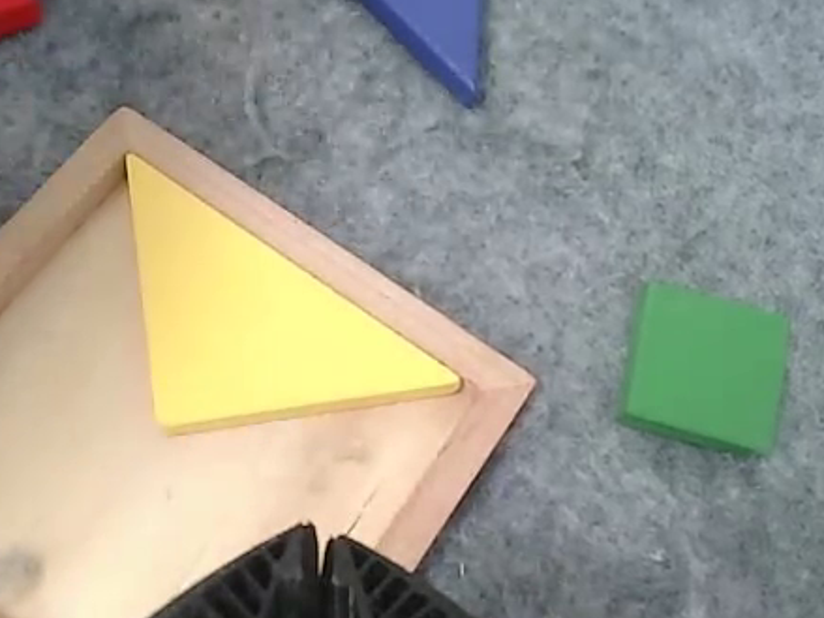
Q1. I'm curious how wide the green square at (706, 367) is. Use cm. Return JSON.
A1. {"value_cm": 3.8}

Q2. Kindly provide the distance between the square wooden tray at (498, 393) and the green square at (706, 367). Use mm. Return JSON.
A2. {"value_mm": 51}

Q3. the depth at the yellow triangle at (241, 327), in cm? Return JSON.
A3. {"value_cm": 19.4}

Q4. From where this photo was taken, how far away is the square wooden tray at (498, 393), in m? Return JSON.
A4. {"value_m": 0.195}

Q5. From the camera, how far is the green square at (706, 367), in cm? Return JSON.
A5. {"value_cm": 20.2}

